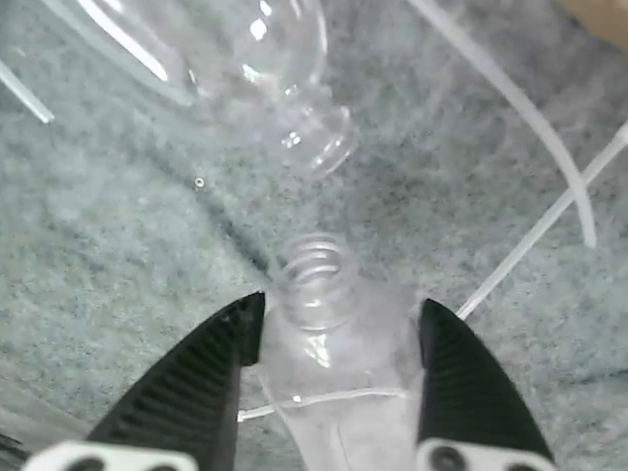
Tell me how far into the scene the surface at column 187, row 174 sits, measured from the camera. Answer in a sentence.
I'd estimate 13.6 cm.
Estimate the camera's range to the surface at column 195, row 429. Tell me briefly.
Close to 8.6 cm.
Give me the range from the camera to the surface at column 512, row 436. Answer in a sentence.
I'd estimate 8.1 cm.
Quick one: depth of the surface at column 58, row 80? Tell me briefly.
12.4 cm, roughly.
